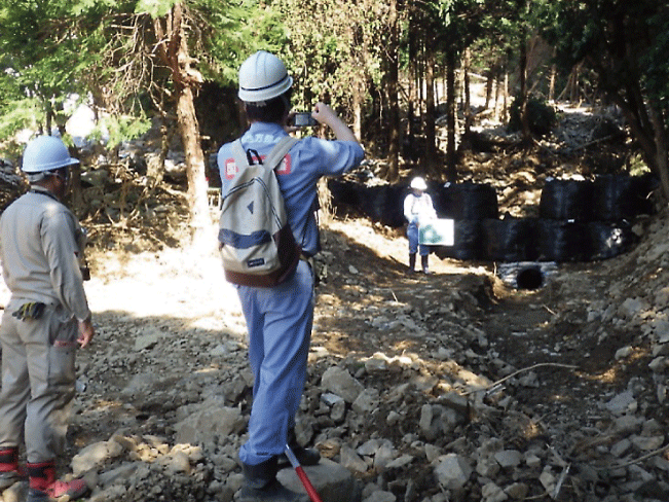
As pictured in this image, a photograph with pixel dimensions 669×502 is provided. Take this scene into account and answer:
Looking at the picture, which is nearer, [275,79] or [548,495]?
[275,79]

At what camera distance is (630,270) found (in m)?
9.51

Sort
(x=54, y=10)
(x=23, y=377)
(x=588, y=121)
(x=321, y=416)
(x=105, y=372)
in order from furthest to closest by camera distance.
(x=588, y=121), (x=54, y=10), (x=105, y=372), (x=321, y=416), (x=23, y=377)

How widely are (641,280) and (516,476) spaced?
5.44 meters

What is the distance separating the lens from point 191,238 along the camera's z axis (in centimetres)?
1018

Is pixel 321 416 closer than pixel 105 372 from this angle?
Yes

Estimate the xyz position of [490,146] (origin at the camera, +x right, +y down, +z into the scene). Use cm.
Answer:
(472, -315, 2114)

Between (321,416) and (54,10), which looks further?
(54,10)

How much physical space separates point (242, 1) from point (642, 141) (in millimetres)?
6751

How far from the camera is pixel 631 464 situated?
13.3ft

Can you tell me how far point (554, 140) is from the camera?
830 inches

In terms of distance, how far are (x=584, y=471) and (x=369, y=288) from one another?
581 centimetres

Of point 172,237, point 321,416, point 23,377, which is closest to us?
point 23,377

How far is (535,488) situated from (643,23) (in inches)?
345

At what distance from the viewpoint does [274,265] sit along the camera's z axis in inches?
108

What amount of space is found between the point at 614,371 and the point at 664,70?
16.1 feet

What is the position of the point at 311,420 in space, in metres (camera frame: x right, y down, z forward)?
(-0.14, 1.05, 4.36)

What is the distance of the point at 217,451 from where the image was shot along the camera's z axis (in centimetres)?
397

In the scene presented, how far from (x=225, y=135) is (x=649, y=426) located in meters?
13.5

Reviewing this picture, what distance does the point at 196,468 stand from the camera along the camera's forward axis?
364 cm

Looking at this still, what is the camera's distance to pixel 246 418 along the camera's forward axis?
14.4 feet

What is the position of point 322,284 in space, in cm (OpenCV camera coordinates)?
(-16, 45, 934)

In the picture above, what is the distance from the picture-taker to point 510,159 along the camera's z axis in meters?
19.6
